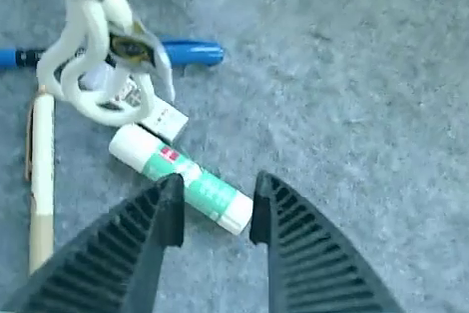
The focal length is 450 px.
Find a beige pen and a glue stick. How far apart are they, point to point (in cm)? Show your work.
Beige pen: at (39, 168), depth: about 23.6 cm
Glue stick: at (135, 145), depth: about 23.7 cm
Gap in the image plane: about 5.1 cm
Depth gap = 23.7 - 23.6 = 0.1 cm
Distance = sqrt(gap in the image plane^2 + depth gap^2) = sqrt(5.1^2 + 0.1^2) = 5.1 cm
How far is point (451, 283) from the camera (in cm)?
24.1
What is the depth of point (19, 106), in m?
0.25
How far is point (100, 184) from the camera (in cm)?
24.3
